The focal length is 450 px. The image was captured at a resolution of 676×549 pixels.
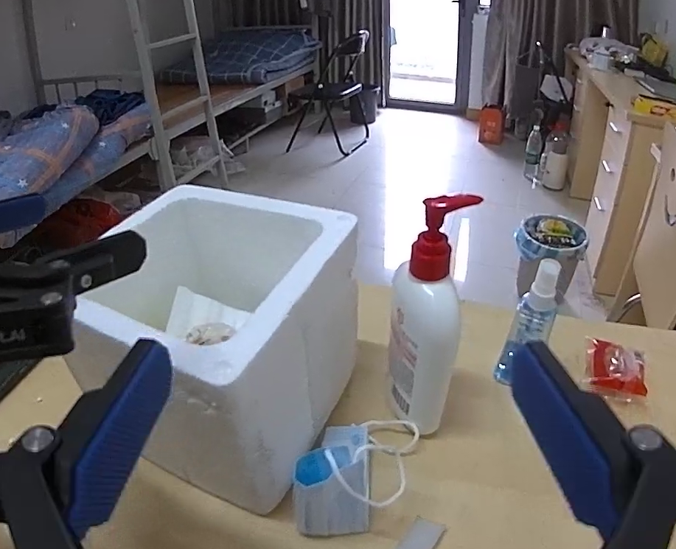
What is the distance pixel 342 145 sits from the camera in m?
2.903

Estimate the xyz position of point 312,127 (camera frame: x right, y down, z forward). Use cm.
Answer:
(-18.7, -108.6, 321.9)

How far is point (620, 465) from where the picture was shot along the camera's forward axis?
0.225ft

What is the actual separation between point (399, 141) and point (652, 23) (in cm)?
198.2

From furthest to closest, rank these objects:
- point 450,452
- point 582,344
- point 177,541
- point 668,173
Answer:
point 668,173 > point 582,344 > point 450,452 > point 177,541

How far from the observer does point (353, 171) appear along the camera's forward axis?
8.408ft

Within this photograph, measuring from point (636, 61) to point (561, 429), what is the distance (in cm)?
269.5

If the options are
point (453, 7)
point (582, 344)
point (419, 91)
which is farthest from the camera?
point (419, 91)

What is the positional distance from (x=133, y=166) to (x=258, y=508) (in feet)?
7.857

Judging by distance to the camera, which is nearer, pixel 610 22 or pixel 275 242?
pixel 275 242

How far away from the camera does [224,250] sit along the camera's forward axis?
1.224 ft

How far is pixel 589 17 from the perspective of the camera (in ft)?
8.234

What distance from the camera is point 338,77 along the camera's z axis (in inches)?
120.95

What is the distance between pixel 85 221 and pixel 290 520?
5.951 feet

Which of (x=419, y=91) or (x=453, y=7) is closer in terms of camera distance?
(x=453, y=7)

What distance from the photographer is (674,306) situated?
70.7 centimetres

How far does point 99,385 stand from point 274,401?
0.427ft

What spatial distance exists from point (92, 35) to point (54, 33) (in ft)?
1.041

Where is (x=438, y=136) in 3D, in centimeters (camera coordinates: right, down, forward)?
(71.8, -96.3, 303.5)

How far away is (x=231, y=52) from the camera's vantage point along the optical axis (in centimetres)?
297.5

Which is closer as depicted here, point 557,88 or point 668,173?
point 668,173

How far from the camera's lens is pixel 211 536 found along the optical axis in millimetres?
282

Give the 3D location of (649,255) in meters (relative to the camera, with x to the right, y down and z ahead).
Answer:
(0.743, -0.023, 0.897)
